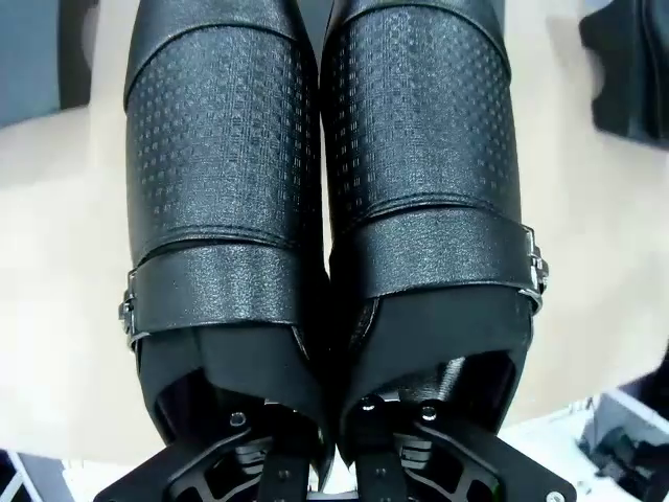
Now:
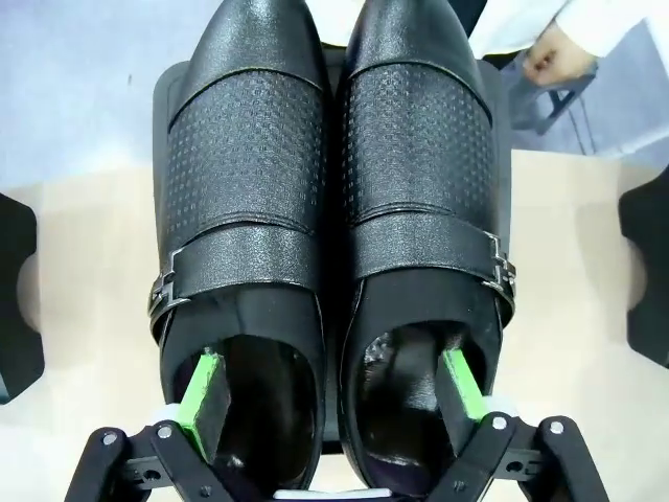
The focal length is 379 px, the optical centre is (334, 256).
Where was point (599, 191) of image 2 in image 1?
[564, 10]
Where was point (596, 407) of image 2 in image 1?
[575, 167]
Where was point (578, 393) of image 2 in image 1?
[559, 148]
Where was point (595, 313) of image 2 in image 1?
[566, 89]
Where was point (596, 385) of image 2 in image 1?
[573, 147]
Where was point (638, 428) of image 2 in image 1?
[611, 206]
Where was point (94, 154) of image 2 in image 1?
hidden
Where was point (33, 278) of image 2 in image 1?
[91, 27]
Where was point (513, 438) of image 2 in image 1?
on the gripper
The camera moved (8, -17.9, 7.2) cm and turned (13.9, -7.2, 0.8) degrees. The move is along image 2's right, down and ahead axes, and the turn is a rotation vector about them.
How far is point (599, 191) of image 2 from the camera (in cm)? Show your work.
Match in image 1: (564, 10)
Lens distortion: too large to triangulate
Depth: about 32.6 cm
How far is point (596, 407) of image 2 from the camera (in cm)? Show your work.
Match in image 1: (575, 167)
Lens distortion: too large to triangulate
Depth: about 30.7 cm
